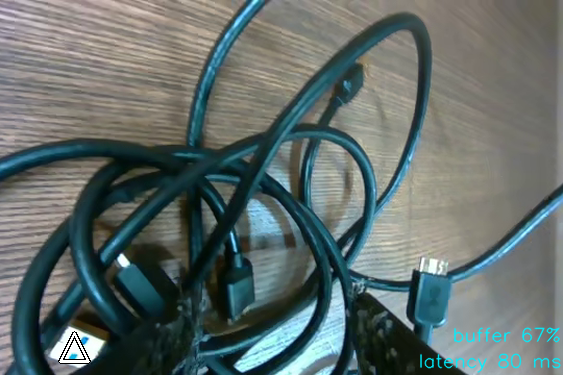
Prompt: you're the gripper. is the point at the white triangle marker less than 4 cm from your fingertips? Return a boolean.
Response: False

